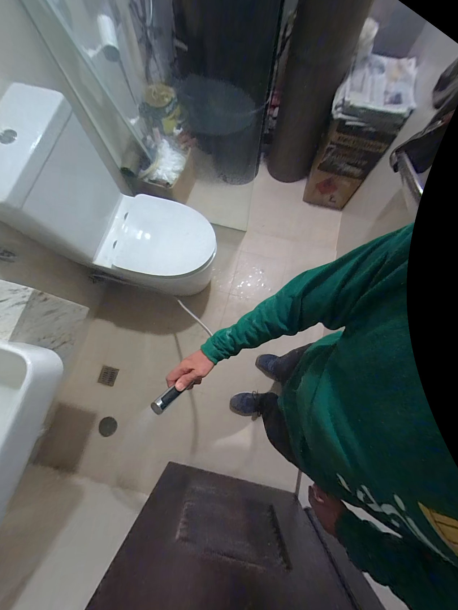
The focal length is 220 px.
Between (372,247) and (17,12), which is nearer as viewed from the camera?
(372,247)

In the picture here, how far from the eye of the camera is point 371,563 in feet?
1.238

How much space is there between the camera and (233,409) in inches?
48.06

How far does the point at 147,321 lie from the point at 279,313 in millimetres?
1094

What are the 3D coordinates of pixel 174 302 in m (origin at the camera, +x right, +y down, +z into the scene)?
(-0.337, -0.014, 1.355)

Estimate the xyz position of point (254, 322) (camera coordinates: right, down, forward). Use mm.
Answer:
(53, 37, 463)

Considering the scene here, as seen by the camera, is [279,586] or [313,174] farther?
[313,174]

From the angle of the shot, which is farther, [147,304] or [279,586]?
[147,304]

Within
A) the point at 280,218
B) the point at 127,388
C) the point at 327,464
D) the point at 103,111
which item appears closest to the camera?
the point at 327,464

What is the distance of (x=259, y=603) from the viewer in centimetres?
57.5

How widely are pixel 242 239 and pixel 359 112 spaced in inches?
33.25

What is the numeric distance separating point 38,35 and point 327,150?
1271 millimetres

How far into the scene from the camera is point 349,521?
439 mm

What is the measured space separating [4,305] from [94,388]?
3.256 ft

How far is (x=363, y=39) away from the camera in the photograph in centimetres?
112.1

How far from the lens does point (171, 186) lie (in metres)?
1.302

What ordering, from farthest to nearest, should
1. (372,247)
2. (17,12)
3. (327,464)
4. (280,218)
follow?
(280,218) > (17,12) > (327,464) > (372,247)

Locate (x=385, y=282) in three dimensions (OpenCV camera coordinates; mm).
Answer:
(181, -26, 254)

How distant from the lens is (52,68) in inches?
32.69

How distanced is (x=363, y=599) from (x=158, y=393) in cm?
109.9

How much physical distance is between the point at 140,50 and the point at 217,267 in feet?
4.124

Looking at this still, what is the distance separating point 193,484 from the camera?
1008 millimetres

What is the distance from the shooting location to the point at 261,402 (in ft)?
3.920
